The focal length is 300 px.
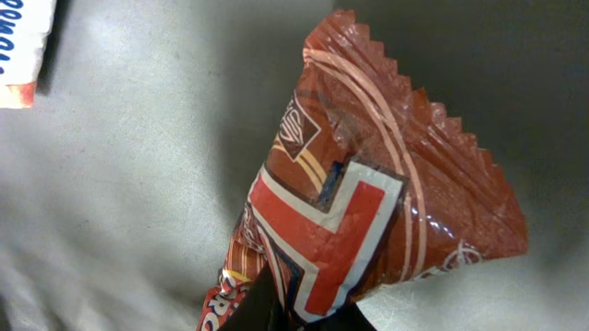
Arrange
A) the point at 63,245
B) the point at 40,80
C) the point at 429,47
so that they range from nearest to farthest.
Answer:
the point at 429,47 < the point at 40,80 < the point at 63,245

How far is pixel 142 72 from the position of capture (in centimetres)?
8.5

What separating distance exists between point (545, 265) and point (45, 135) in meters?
0.160

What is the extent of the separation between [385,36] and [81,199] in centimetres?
11.4

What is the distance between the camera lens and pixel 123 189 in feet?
0.335

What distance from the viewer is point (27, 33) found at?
76mm

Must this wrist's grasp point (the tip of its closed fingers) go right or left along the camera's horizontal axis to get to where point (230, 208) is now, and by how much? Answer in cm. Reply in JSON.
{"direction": "left", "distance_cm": 2.0}

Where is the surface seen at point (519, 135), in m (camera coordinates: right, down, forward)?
(0.055, -0.007, 0.072)

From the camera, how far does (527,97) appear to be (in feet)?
0.227

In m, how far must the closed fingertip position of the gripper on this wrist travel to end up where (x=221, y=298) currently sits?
0.028

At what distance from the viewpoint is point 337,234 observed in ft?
0.182

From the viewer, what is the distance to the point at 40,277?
0.411ft

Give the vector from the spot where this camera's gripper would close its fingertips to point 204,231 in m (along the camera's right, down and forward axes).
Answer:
(-0.030, -0.012, 0.006)

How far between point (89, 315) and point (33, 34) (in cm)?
11.4

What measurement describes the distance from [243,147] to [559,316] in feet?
0.346

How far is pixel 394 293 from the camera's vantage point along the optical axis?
9.6 cm

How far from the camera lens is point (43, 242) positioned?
0.388 ft

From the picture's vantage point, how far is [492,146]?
7.4cm

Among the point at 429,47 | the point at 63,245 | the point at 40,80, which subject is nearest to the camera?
the point at 429,47

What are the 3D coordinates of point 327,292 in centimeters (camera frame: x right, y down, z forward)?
(0.6, 2.4, 5.6)

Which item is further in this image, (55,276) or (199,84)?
(55,276)

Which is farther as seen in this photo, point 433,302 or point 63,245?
point 63,245

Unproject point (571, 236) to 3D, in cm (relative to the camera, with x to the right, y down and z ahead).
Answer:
(7.3, 1.9, 7.8)

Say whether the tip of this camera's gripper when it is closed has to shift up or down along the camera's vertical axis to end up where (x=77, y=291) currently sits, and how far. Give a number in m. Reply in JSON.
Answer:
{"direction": "down", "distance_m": 0.019}

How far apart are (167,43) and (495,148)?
9.0cm

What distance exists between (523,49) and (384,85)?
0.036m
